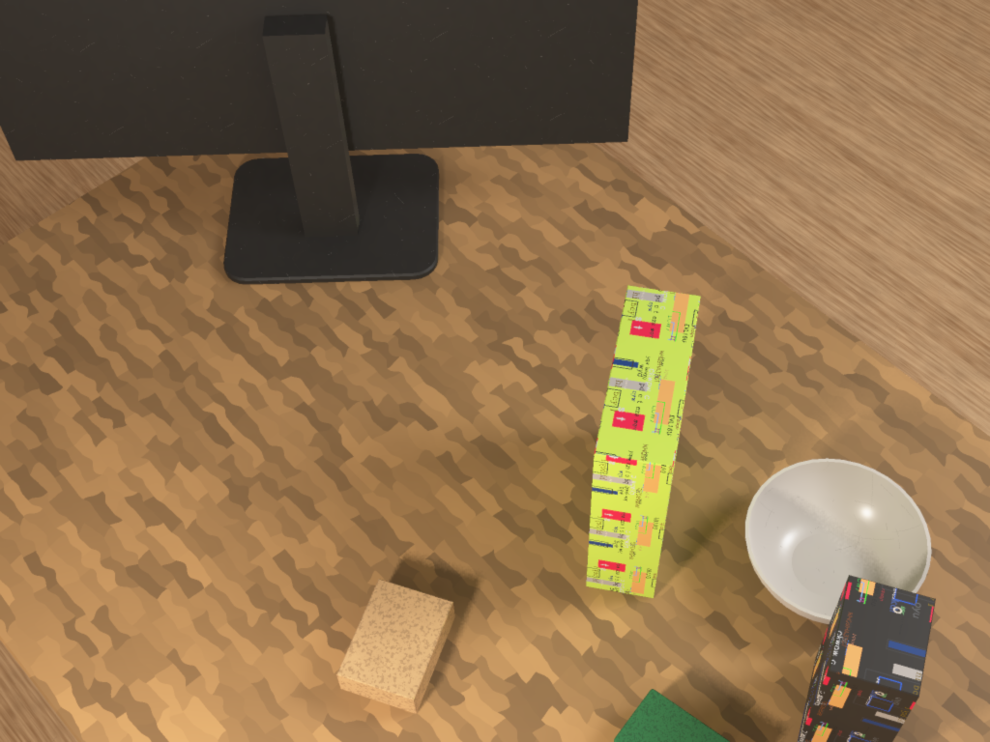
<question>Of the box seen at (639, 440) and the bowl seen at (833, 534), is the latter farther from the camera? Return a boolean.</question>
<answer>true</answer>
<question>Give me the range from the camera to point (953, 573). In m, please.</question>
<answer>Estimated at 1.21 meters.</answer>
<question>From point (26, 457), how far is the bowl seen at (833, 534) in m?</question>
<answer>Approximately 0.75 meters.</answer>
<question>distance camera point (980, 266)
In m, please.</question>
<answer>Roughly 2.19 meters.</answer>
